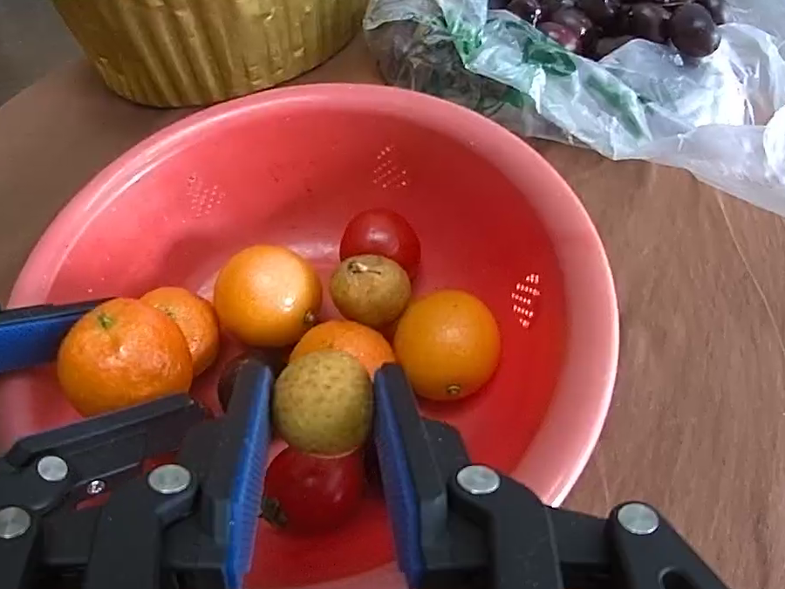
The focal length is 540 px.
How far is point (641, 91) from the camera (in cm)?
20.7
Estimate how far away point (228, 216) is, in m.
0.228
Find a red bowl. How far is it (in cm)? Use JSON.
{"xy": [276, 168], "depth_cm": 22.3}
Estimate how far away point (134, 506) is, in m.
0.072
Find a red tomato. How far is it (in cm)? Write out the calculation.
Position in the image: (378, 231)
Edges: (345, 229), (419, 248)
Span in the image = √((419 − 345)² + (248 − 229)²) = 76 px
Physical span ≈ 2.9 cm
Distance = focal length × physical span / span in the image = 540 × 2.9 / 76 = 20.6 cm
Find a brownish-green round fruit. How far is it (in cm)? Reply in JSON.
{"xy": [320, 404], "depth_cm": 11.2}
